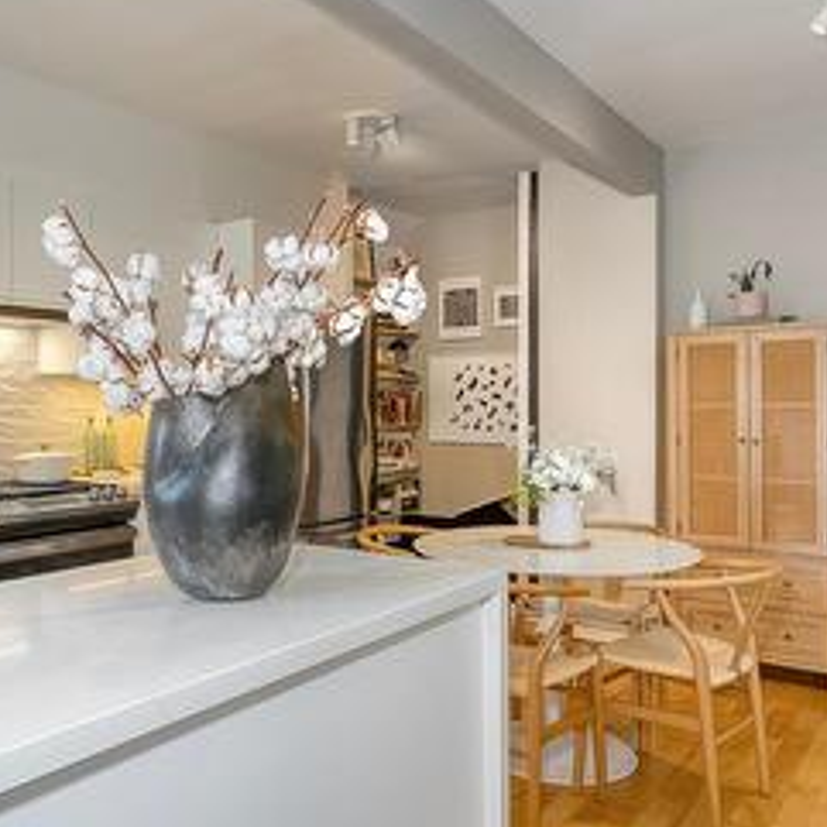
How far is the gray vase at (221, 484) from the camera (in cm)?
126.6
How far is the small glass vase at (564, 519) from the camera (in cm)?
325.4
